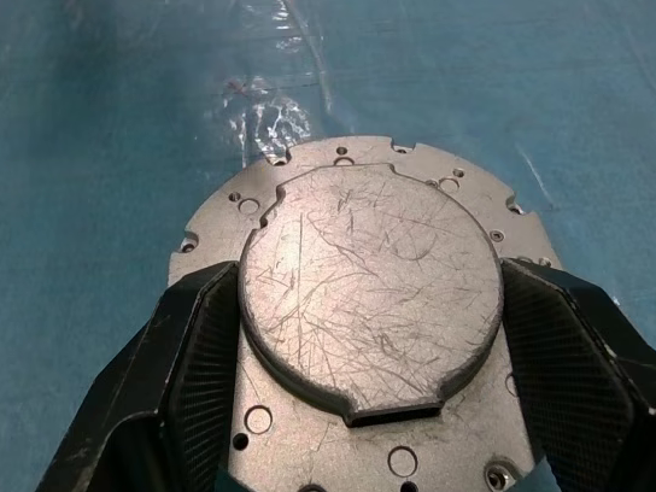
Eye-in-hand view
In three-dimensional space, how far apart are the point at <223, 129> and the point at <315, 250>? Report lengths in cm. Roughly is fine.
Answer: 10 centimetres.
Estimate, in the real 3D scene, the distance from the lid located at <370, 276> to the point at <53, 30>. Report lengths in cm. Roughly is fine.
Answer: 22 centimetres.
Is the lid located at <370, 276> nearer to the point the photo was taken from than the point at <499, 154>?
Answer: Yes.
